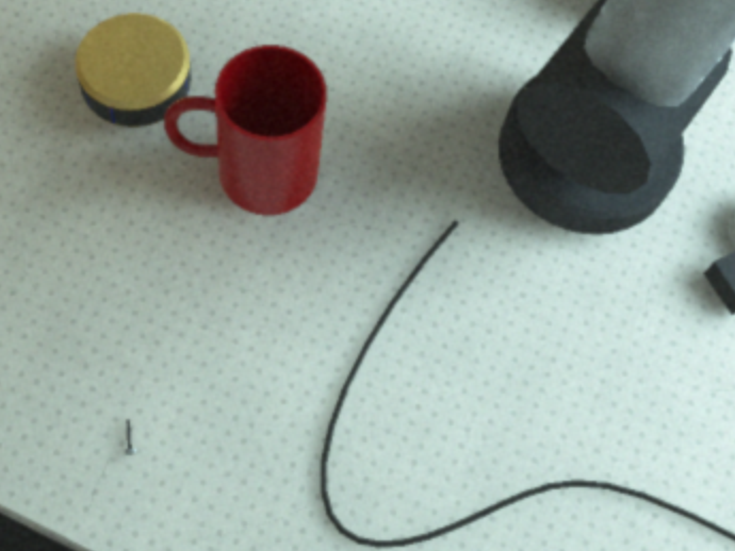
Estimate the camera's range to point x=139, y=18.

85.8 cm.

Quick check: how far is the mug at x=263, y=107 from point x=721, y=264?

34.3 cm.

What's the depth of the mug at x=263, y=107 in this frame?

83.8 cm.

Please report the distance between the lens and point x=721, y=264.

83.6 cm.

